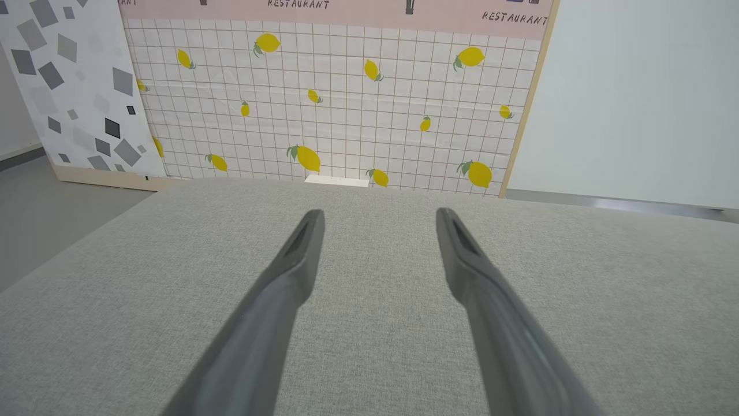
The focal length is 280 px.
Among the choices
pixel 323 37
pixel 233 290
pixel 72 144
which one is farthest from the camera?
pixel 72 144

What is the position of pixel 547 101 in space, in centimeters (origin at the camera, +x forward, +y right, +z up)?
(98.1, 63.9, 34.1)

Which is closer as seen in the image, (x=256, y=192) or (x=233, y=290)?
(x=233, y=290)

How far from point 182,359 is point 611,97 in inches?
52.23

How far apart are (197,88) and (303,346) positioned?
3.248 feet

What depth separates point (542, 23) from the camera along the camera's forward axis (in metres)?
0.73

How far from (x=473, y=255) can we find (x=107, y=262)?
374 mm

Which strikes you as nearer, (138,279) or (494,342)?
(494,342)

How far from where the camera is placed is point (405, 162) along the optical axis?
963 millimetres

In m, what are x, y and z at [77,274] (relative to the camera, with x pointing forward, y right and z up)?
(0.273, -0.296, -0.078)

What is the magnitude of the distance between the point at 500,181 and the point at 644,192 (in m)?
0.69

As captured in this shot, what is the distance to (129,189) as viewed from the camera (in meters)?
1.17

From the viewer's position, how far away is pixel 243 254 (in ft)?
0.99

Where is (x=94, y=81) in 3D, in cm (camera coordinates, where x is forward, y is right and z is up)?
(94.1, -95.7, 41.0)

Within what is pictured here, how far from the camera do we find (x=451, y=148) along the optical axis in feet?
3.02

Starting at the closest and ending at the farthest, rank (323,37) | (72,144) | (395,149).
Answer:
(323,37) → (395,149) → (72,144)

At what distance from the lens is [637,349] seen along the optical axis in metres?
0.22

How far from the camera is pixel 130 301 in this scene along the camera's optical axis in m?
0.24

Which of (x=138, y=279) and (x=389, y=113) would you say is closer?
(x=138, y=279)

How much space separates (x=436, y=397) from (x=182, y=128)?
1143 mm

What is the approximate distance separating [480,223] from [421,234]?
0.09 metres

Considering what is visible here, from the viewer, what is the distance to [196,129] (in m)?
0.99

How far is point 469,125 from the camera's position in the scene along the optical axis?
0.88 metres
